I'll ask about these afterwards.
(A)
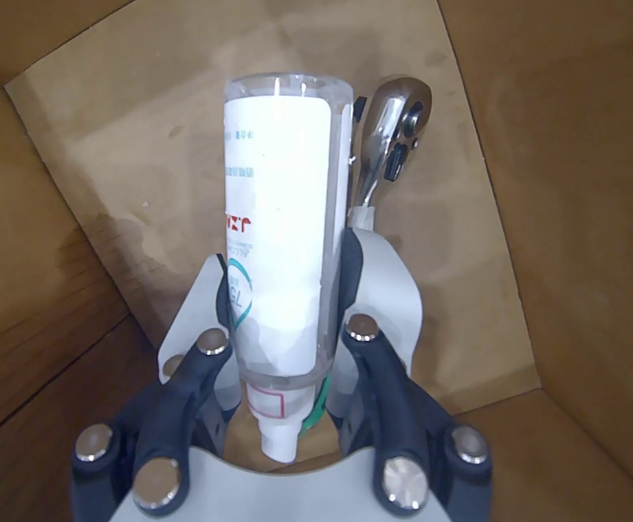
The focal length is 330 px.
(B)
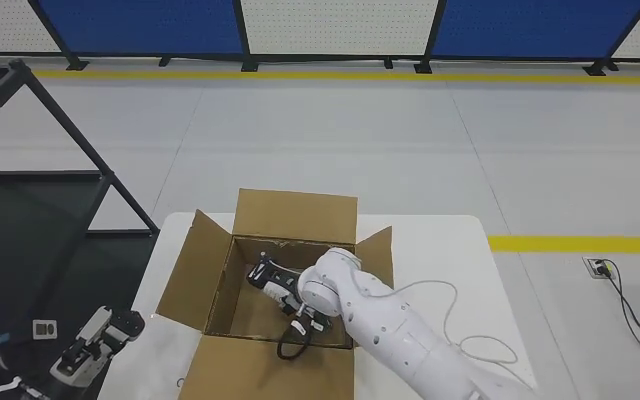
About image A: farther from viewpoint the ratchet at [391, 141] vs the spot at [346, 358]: The ratchet at [391, 141]
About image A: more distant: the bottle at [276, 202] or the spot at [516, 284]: The spot at [516, 284]
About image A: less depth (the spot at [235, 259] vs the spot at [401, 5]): The spot at [235, 259]
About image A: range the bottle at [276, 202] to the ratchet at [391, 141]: 0.068 m
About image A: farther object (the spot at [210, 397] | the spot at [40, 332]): The spot at [40, 332]
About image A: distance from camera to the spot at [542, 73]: 0.107 m
